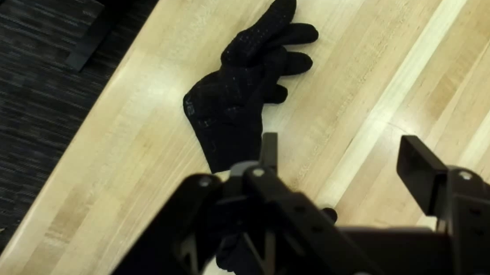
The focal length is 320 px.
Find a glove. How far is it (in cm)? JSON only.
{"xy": [240, 90], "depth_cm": 30.3}
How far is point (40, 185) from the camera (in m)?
1.214
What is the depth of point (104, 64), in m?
1.199
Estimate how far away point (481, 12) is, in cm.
38.7
